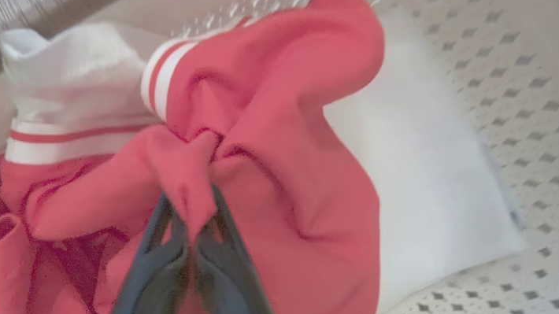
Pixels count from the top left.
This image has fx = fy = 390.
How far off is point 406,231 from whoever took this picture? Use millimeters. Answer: 253 mm
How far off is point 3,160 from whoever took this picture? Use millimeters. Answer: 135 mm
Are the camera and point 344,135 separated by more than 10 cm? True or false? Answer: True
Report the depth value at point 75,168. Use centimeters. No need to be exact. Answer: 14 cm
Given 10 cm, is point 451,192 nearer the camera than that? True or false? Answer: False
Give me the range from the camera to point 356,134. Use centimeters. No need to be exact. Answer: 24 cm
